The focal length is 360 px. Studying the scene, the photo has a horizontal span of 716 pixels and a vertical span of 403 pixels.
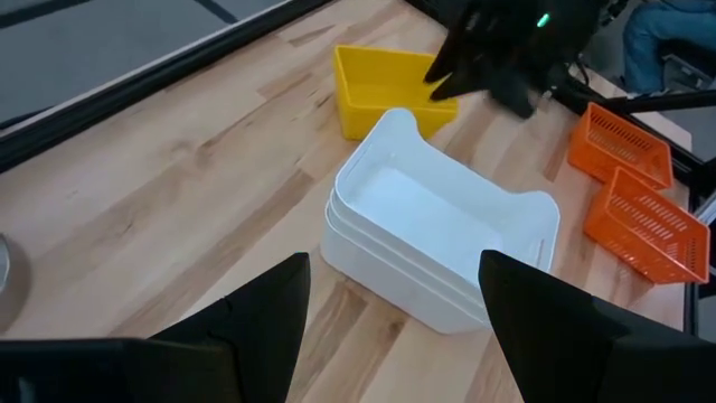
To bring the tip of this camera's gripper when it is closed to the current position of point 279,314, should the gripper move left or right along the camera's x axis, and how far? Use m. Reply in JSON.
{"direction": "left", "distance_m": 0.028}

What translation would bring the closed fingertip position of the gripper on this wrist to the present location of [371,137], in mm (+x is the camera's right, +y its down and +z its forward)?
(0, -83, 230)

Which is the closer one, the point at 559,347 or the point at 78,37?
the point at 559,347

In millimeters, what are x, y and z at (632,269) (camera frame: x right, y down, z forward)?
(400, 94, 529)

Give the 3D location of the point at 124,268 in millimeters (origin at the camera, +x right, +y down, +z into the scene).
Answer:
(-218, 58, 332)

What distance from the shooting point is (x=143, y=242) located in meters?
0.348

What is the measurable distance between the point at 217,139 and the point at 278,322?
40.3cm

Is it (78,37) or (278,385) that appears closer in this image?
(278,385)

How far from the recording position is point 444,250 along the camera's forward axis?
411 millimetres

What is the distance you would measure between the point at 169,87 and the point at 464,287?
1.381 feet

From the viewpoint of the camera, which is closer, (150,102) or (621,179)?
(150,102)

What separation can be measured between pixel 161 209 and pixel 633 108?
782 millimetres

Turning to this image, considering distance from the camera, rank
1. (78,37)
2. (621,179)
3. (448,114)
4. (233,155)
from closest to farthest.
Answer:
(233,155) < (448,114) < (621,179) < (78,37)

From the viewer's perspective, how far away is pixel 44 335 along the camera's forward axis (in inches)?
11.36

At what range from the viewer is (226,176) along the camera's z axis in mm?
412

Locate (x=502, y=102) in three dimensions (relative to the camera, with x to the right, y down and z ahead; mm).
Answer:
(131, -95, 335)

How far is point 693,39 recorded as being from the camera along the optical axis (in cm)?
195.6

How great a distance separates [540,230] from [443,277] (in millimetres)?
131

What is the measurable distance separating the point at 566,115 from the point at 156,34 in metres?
1.848

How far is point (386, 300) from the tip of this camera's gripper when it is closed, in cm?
29.0

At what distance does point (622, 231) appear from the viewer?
498mm

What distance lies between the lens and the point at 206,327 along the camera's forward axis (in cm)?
6.2

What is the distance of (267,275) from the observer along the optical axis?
0.087 meters

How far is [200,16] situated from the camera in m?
1.886

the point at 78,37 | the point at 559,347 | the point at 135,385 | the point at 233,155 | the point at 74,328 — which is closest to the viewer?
the point at 135,385

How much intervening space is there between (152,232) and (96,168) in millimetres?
96

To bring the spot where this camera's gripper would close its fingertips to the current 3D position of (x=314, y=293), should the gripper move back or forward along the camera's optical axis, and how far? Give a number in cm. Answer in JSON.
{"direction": "forward", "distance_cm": 26.1}
